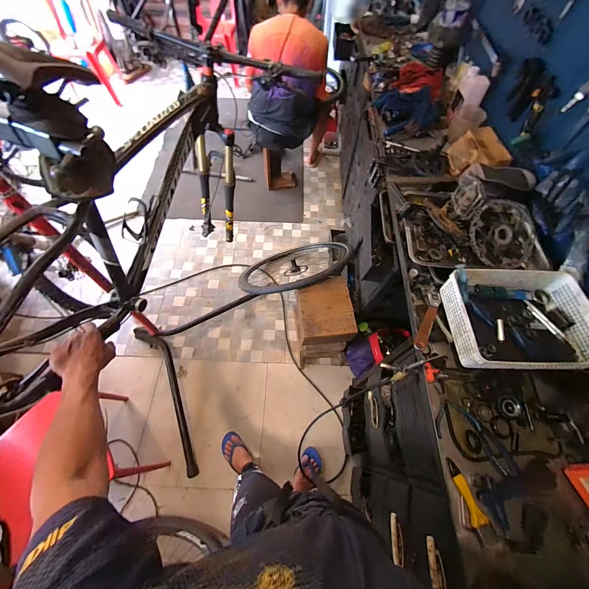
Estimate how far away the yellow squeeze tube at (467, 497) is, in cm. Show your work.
Edges: (446, 459), (486, 526)
Actual span across the view ≈ 16.3 cm
Span in the image = √((486 - 446)² + (526 - 459)²) = 78 px
Focal length ≈ 270 px
Distance = focal length · actual span / span in the image = 270 · 16.3 / 78 = 56.4 cm
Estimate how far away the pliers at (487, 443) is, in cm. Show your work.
Edges: (454, 403), (508, 476)
Actual span across the view ≈ 20.8 cm
Span in the image = √((508 - 454)² + (476 - 403)²) = 91 px
Distance = focal length · actual span / span in the image = 270 · 20.8 / 91 = 61.7 cm
